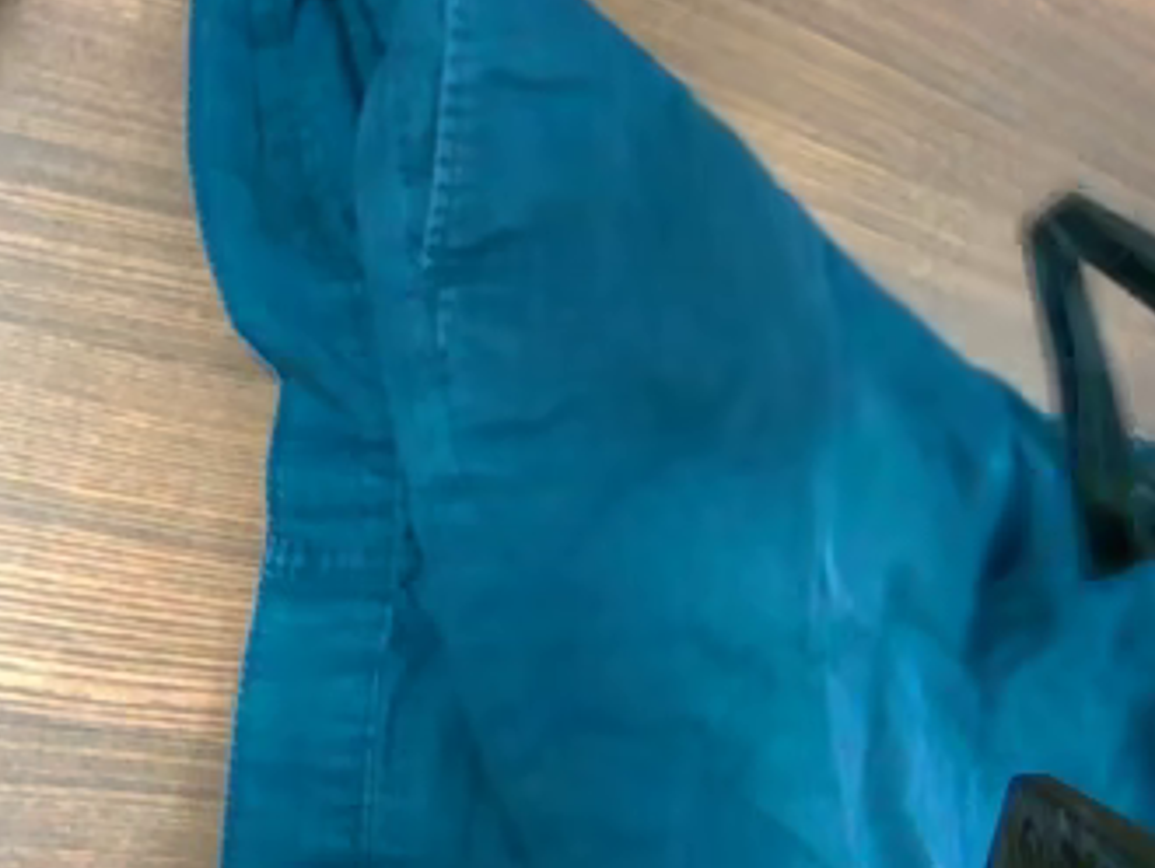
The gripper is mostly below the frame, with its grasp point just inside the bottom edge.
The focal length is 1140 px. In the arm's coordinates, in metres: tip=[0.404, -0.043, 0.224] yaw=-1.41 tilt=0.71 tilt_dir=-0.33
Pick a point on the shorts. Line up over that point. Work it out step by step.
Shorts: pixel (673, 603)
Going straight down, the gripper lands at: (137, 669)
Offset right in the picture ≈ 0.155 m
Offset up in the picture ≈ 0.020 m
Picture right, in the arm's axes = (cos(yaw), sin(yaw)) = (cos(-1.41), sin(-1.41)) = (0.160, -0.987)
Picture up, in the arm's axes = (-sin(yaw), cos(yaw)) = (0.987, 0.160)
Move = offset right * picture right + offset up * picture up = 0.155 * (0.160, -0.987) + 0.020 * (0.987, 0.160) = (0.045, -0.150) m
Goal = tip + move = (0.404, -0.043) + (0.045, -0.150) = (0.449, -0.193) m
Length of the move = sqrt(0.045^2 + (-0.150)^2) = 0.157 m
Lined up before moving (within 0.02 m)? 0.157 >= 0.02, so no
